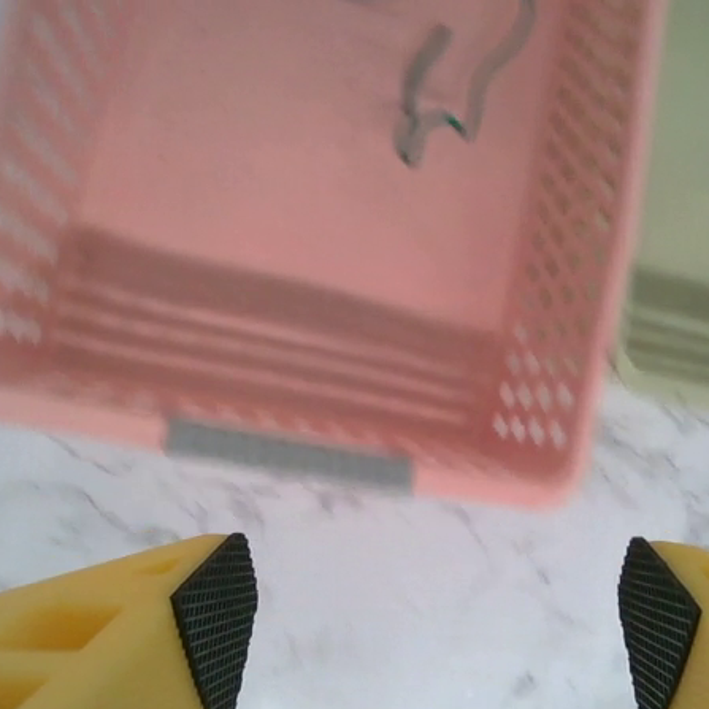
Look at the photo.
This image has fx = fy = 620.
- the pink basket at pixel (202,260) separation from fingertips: 212 millimeters
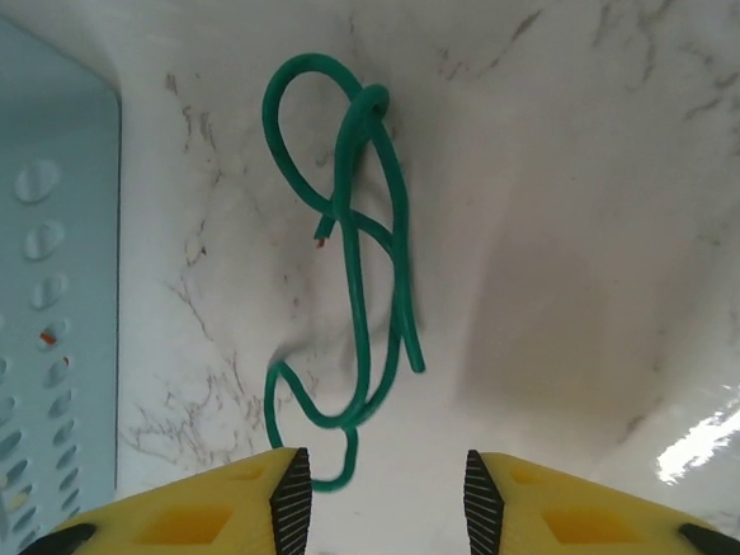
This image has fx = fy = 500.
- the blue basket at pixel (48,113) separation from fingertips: 90 millimeters
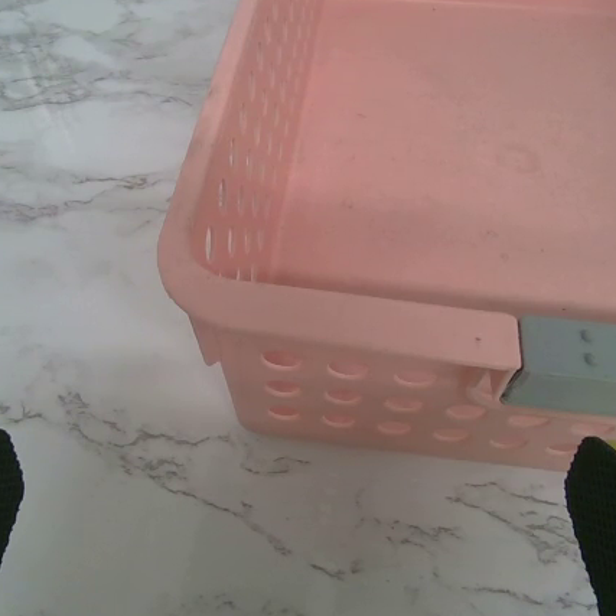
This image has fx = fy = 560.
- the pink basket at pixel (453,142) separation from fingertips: 190 millimeters
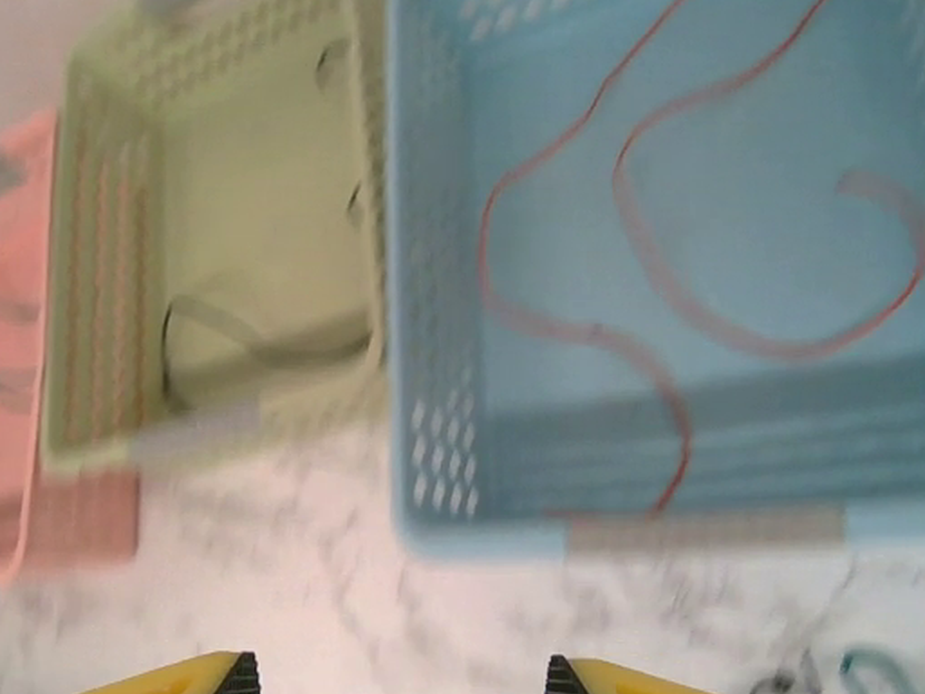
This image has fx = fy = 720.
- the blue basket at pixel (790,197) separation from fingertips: 297 millimeters
